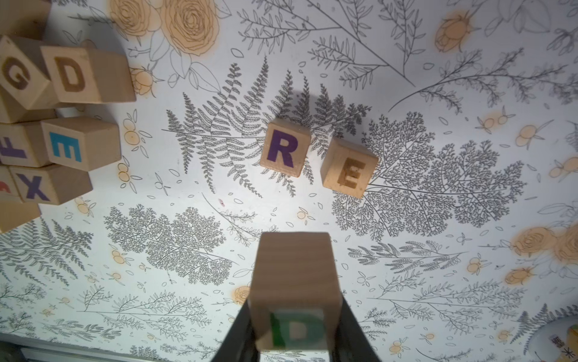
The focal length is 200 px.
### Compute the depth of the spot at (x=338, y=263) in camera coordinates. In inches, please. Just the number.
7.9

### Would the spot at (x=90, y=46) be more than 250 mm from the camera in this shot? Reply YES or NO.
NO.

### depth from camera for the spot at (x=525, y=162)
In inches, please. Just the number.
6.2

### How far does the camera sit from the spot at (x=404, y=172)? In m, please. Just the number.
0.165

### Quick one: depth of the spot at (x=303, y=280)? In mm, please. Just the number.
68

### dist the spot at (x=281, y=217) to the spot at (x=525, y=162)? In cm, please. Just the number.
19.9

